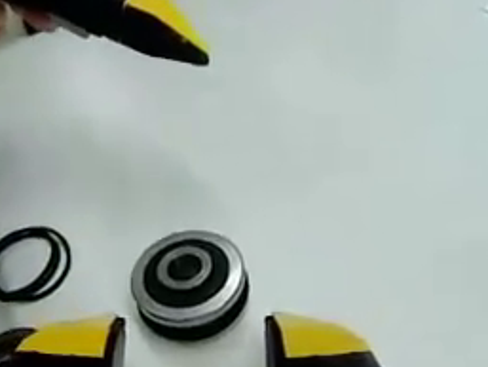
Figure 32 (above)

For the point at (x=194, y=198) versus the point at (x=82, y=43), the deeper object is the point at (x=82, y=43).
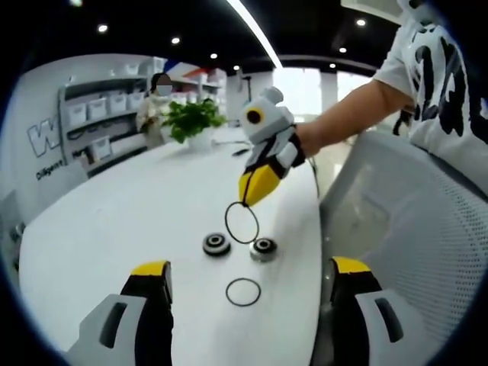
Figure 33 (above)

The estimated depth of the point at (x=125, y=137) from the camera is 1929 mm.
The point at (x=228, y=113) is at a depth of 4538 mm.
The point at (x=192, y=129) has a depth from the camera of 782 mm.
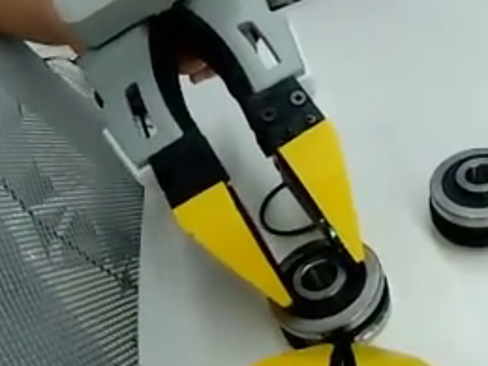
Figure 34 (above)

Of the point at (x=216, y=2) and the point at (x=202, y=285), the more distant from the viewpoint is the point at (x=202, y=285).
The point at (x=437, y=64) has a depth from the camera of 256 mm.
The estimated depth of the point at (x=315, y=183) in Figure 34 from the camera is 134 mm.
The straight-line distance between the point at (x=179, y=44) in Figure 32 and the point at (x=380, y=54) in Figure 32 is 195 mm.
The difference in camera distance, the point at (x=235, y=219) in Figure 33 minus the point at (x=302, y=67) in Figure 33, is -3514 mm.
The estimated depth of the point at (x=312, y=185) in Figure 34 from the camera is 134 mm.
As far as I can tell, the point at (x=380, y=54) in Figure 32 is 304 mm from the camera.
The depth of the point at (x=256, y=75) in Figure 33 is 4298 mm.
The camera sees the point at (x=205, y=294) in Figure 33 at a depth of 170 mm.
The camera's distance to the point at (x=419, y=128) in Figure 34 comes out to 207 mm.
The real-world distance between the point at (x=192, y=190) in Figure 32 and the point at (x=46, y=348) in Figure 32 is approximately 132 mm.
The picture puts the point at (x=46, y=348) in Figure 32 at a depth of 82 mm.
